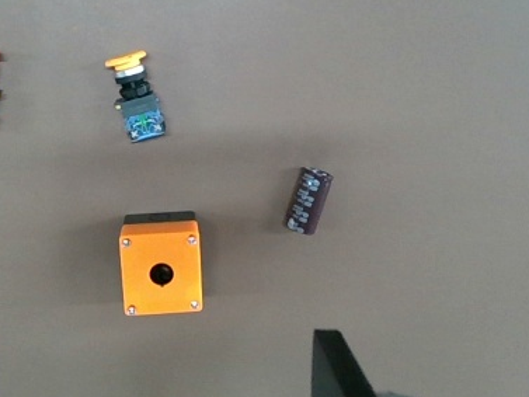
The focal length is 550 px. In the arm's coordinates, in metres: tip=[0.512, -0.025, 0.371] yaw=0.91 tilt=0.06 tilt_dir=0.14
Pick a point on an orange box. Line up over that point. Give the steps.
Orange box: at (157, 241)
Where the gripper would land: (163, 146)
Offset right in the picture ≈ -0.006 m
Offset up in the picture ≈ -0.078 m
Picture right, in the arm's axes = (cos(yaw), sin(yaw)) = (cos(0.91), sin(0.91)) = (0.614, 0.790)
Picture up, in the arm's axes = (-sin(yaw), cos(yaw)) = (-0.790, 0.614)
Move = offset right · picture right + offset up · picture up = -0.006 · (0.614, 0.790) + (-0.078) · (-0.790, 0.614) = (0.058, -0.053) m
New position = tip + move = (0.512, -0.025) + (0.058, -0.053) = (0.570, -0.078) m
Length of the move = √(0.058² + (-0.053)²) = 0.079 m
Lined up already (within 0.02 m)? 0.079 ≥ 0.02, so no
